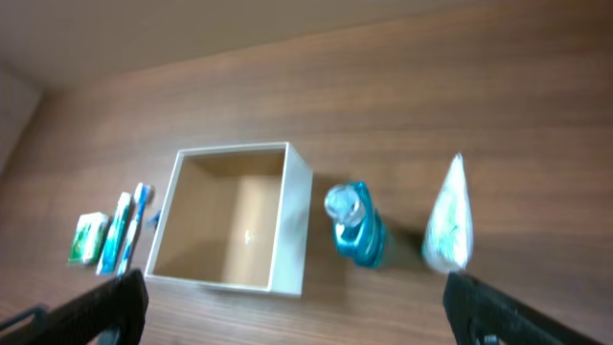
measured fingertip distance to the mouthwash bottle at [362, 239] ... 9.0 inches.
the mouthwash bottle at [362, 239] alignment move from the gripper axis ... Right by 2.3 inches; down by 4.7 inches.
